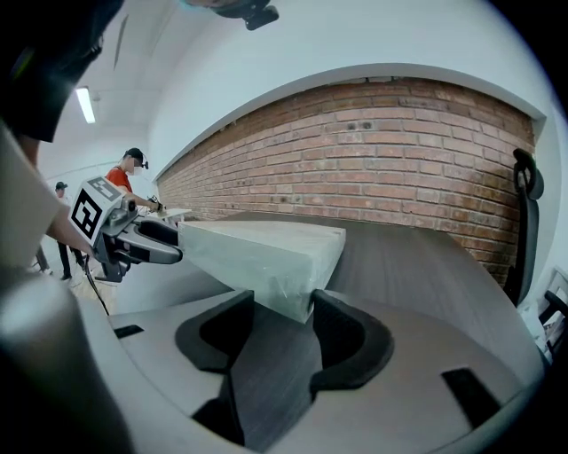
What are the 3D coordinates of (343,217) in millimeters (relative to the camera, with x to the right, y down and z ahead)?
(306, -36, 635)

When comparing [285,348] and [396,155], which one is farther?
[396,155]

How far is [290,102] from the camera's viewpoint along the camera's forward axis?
23.25 inches

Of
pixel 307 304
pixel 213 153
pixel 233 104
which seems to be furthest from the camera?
pixel 213 153

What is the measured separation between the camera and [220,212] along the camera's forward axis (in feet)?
3.976

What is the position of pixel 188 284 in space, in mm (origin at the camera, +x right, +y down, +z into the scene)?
(-210, 133, 250)

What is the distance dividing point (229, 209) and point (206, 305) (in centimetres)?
114.5

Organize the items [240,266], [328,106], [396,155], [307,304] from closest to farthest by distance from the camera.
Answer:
[307,304] < [240,266] < [396,155] < [328,106]

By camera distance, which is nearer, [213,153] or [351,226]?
[351,226]

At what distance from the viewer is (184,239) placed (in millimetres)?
185

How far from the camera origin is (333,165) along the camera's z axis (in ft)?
1.947

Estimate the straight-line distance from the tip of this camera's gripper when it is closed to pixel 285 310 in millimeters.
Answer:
26

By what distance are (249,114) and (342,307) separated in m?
1.076

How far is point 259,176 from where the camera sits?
850 millimetres

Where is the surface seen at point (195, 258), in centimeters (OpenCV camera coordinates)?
(-12.1, 4.7, 16.5)

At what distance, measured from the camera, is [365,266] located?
0.278 m

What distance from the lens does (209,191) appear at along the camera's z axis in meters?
1.239

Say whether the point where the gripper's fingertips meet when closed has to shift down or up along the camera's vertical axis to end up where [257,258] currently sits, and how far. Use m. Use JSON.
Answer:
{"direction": "up", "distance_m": 0.023}

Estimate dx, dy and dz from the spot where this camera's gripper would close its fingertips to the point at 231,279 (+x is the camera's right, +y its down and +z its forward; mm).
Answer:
(-48, 6, 26)

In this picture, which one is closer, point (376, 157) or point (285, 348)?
point (285, 348)

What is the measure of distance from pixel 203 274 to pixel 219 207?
1.040 m

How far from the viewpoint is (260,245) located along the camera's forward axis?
0.116 m

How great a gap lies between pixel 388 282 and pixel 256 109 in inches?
41.97

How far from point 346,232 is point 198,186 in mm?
1553

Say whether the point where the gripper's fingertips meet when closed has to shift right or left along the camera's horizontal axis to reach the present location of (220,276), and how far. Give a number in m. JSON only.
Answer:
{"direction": "left", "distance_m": 0.064}

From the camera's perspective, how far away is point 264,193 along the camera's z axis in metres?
0.870

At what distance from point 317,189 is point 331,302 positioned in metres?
0.653
